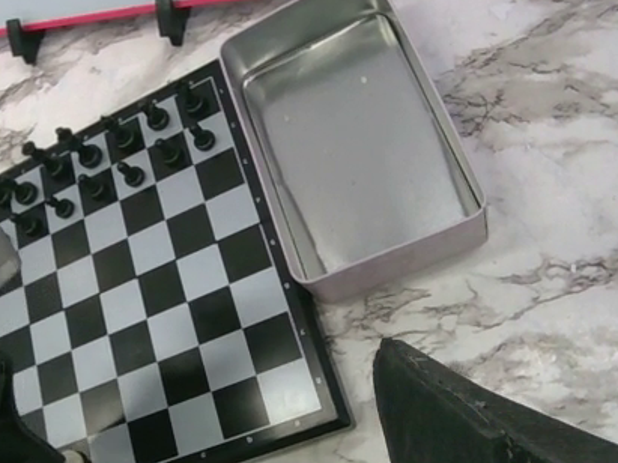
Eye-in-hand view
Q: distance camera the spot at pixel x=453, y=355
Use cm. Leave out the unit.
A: 38.9
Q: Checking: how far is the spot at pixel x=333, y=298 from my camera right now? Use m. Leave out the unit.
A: 0.408
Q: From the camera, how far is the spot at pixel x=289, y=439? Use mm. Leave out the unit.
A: 380
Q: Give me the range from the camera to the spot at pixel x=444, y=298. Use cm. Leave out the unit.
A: 40.2
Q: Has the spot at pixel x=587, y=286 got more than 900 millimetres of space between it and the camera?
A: Nope.
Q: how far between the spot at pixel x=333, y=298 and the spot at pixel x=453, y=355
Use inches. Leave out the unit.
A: 3.0
